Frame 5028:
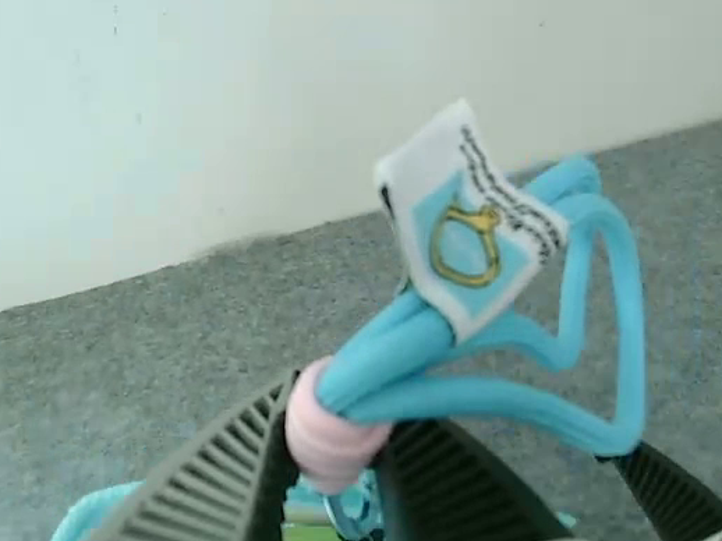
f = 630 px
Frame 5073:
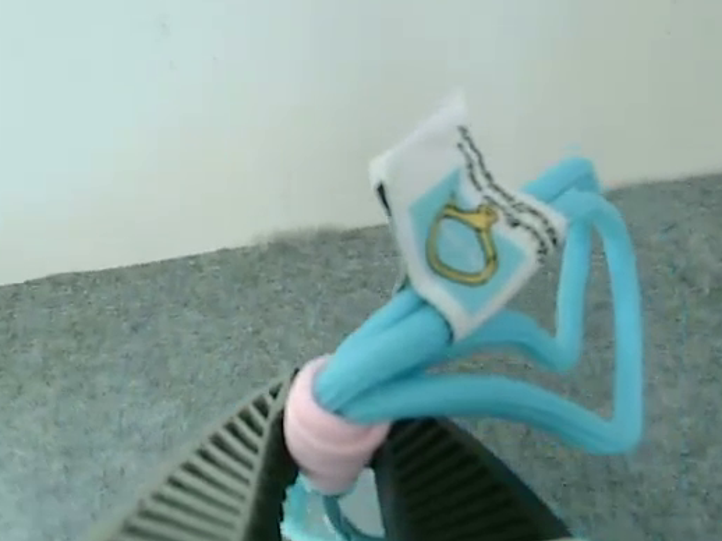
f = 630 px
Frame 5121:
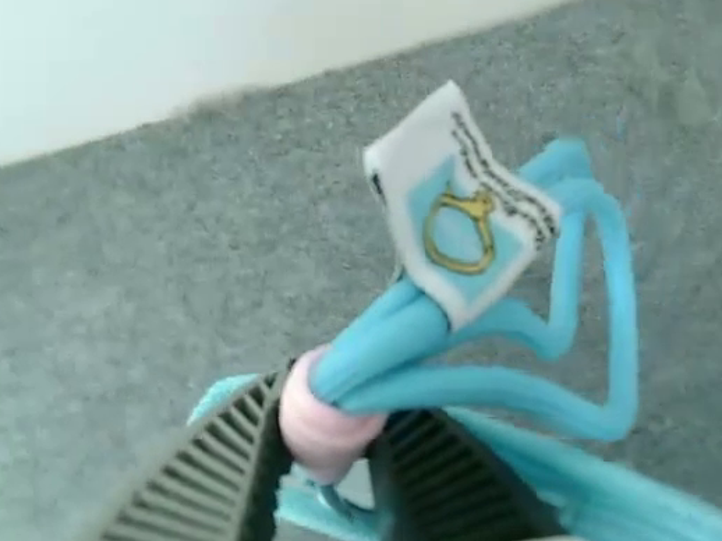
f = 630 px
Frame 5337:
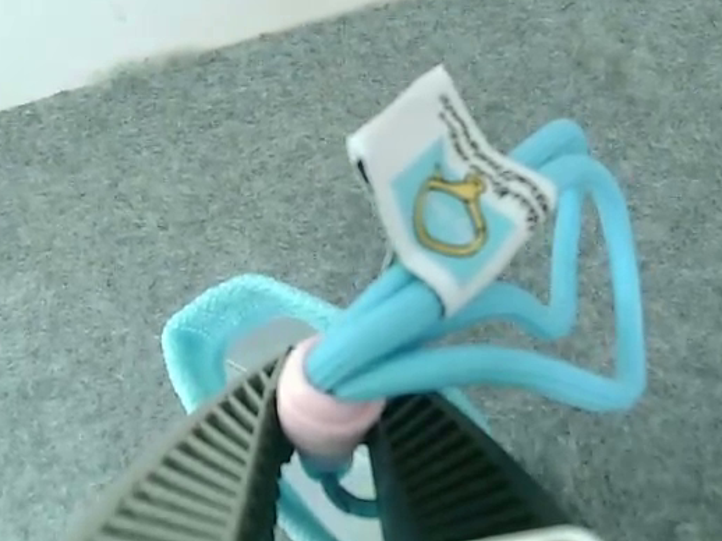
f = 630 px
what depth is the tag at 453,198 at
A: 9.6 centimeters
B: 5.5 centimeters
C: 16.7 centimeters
A

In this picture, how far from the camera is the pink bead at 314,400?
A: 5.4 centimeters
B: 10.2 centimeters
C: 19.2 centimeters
B

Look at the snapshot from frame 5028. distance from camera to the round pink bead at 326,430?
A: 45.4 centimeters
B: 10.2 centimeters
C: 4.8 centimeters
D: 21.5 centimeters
B

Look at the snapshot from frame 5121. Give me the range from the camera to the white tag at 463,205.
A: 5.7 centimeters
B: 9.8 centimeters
B

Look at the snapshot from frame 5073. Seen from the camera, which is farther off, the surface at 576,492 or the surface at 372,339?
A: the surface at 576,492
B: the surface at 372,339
A

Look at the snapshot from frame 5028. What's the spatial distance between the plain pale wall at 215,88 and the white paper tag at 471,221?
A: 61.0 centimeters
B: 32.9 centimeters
B

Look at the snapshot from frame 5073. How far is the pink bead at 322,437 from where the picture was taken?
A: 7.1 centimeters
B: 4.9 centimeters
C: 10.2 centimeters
C

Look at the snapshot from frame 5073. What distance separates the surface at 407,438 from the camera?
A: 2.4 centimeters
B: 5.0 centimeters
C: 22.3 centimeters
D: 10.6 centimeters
D

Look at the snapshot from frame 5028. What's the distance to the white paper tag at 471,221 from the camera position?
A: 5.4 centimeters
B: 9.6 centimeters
B

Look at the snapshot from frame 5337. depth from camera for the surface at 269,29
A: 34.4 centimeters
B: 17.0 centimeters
A

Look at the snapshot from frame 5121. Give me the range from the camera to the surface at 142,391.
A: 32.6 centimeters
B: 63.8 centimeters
A

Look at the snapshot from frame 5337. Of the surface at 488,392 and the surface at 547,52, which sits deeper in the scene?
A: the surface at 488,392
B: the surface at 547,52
B

